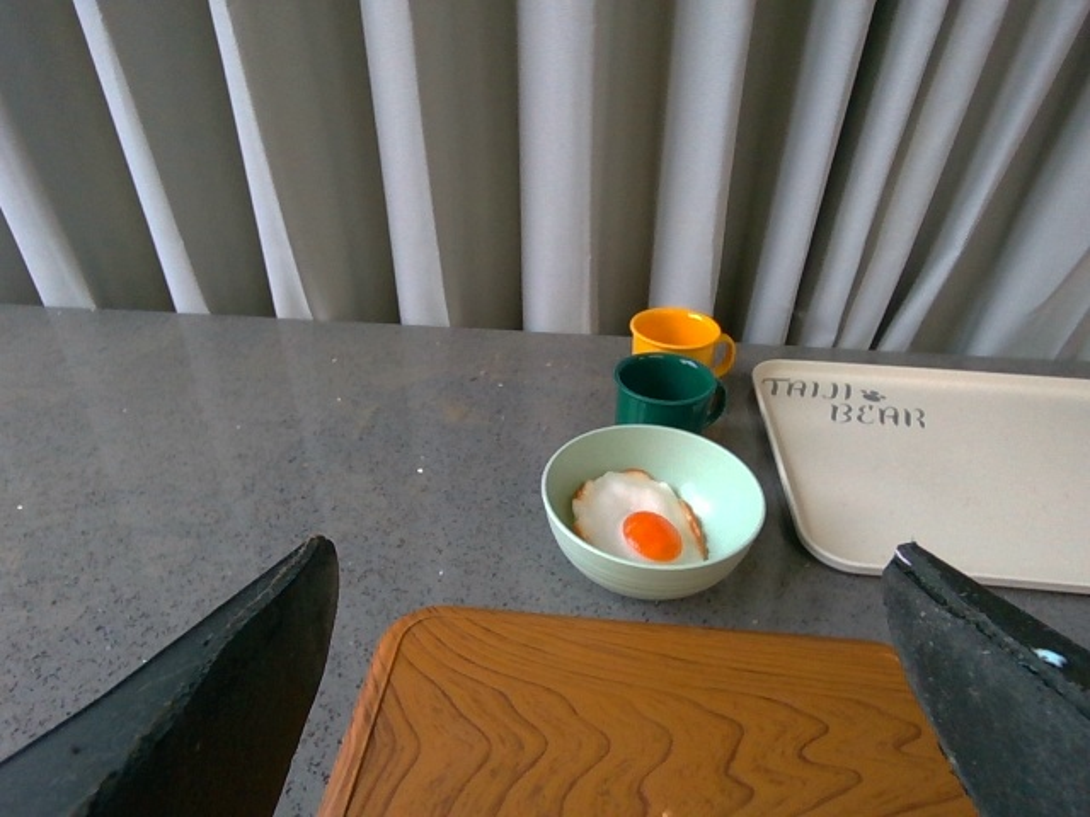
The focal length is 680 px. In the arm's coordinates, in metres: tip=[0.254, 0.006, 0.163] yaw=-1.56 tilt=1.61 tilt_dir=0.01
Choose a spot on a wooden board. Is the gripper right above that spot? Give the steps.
Wooden board: pixel (489, 714)
Where the gripper would land: below the picture
Offset right in the picture ≈ -0.028 m
Offset up in the picture ≈ 0.135 m
Picture right, in the arm's axes = (cos(yaw), sin(yaw)) = (cos(-1.56), sin(-1.56)) = (0.011, -1.000)
Picture up, in the arm's axes = (-sin(yaw), cos(yaw)) = (1.000, 0.011)
Move = offset right * picture right + offset up * picture up = -0.028 * (0.011, -1.000) + 0.135 * (1.000, 0.011) = (0.135, 0.029) m
Target = tip + move = (0.254, 0.006) + (0.135, 0.029) = (0.389, 0.035) m
Distance to move = sqrt(0.135^2 + 0.029^2) = 0.138 m
Lined up (within 0.02 m)? 0.138 >= 0.02, so no
